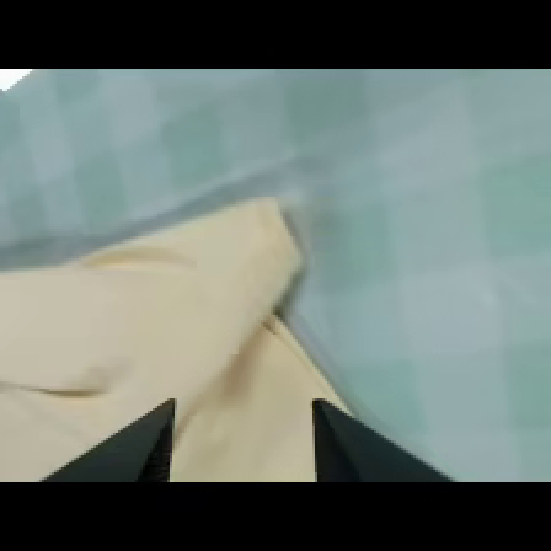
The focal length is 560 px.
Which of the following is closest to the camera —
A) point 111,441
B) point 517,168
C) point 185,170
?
point 111,441

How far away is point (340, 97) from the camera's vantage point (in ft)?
0.869

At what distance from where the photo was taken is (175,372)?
0.350 m

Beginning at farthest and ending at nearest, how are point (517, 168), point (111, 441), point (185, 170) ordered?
point (185, 170), point (517, 168), point (111, 441)

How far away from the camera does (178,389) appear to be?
35.1 centimetres

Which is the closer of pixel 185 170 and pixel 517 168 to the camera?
pixel 517 168

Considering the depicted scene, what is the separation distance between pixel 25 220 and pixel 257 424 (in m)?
0.232

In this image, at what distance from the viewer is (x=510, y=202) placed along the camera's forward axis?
0.236m

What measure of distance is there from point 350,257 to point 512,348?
0.279 feet

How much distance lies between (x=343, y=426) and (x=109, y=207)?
253 mm

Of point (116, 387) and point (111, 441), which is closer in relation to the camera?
point (111, 441)

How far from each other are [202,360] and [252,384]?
0.033m

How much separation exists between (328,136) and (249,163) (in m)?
0.048

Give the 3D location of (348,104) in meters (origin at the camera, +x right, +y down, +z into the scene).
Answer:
(0.051, -0.094, 0.264)

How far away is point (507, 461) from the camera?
26.3 cm

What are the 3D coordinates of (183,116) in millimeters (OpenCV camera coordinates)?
(-31, -106, 317)

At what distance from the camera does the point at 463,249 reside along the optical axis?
0.251 metres

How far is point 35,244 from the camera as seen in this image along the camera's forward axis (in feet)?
1.375

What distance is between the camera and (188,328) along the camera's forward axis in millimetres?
340

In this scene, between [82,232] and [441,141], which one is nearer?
[441,141]

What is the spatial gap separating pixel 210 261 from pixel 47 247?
0.151 m

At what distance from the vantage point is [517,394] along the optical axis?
0.830 ft

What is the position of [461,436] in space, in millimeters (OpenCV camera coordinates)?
(107, 63, 273)
